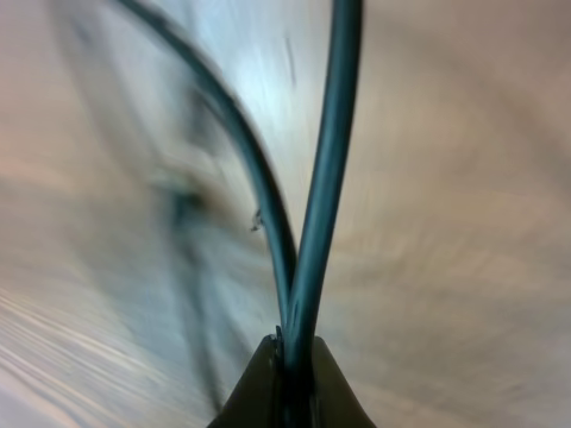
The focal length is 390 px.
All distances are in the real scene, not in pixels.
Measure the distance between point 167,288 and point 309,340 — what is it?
226 mm

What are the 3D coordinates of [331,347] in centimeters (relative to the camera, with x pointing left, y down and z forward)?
(-2.8, 8.2, 23.6)

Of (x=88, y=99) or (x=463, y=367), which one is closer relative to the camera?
(x=463, y=367)

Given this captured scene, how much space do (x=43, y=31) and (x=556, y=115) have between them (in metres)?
0.326

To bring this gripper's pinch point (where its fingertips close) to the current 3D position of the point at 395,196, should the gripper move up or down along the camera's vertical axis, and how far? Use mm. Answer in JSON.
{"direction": "up", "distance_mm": 43}

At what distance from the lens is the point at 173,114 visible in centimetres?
24.6

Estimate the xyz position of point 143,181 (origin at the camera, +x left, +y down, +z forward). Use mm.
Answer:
(99, -23, 272)

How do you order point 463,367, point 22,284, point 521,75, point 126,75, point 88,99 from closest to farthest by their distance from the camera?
point 521,75
point 463,367
point 126,75
point 88,99
point 22,284

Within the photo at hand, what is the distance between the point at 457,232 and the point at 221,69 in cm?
15.6

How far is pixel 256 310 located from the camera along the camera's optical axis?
25.5 cm

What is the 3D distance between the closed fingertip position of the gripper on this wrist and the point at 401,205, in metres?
0.122

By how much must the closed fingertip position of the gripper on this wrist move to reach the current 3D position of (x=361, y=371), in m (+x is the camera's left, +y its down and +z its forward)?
(-0.044, 0.060, 0.136)

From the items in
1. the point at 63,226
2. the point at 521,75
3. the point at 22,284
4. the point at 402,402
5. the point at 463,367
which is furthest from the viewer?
the point at 22,284

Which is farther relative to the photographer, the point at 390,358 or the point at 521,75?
the point at 390,358

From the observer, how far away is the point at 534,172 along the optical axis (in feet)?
0.543

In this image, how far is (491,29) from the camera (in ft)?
0.524

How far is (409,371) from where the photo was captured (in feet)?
0.710

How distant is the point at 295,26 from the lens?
19.7 centimetres

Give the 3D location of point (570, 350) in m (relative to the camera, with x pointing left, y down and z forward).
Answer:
(-0.134, 0.064, 0.176)

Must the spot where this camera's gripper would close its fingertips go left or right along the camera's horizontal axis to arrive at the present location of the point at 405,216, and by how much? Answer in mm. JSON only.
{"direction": "right", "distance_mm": 59}

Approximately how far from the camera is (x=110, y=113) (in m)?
0.271

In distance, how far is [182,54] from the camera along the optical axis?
0.232 m

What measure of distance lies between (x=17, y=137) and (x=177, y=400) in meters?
0.256

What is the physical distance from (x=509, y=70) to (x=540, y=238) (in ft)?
0.248

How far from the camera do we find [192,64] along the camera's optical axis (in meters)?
0.231

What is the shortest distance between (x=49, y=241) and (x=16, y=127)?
99mm
